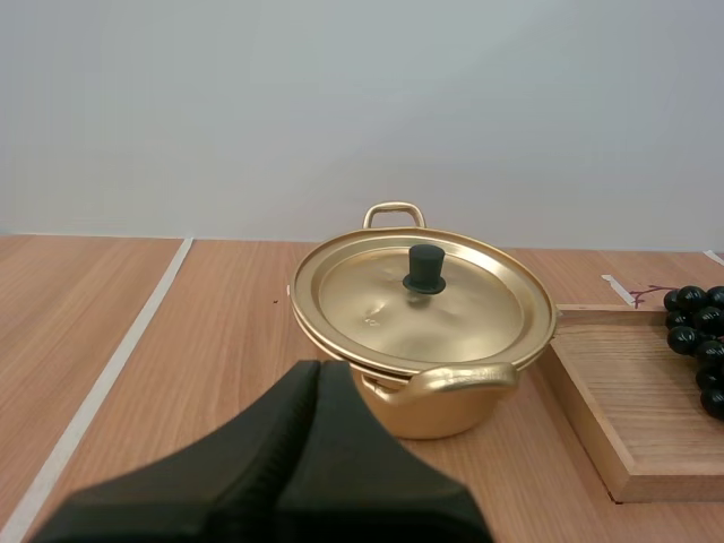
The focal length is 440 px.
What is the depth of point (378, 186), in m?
0.46
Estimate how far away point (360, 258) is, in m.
0.32
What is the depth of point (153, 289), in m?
0.39
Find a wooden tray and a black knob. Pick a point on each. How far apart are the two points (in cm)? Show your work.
Wooden tray: pixel (627, 393), depth ≈ 30.5 cm
Black knob: pixel (423, 279), depth ≈ 27.5 cm
Gap across the image ≈ 16.7 cm
Depth gap = 30.5 - 27.5 = 3.0 cm
Distance = sqrt(gap across the image^2 + depth gap^2) = sqrt(16.7^2 + 3.0^2) = 17.0 cm
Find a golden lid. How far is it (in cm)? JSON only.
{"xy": [360, 287], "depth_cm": 28.4}
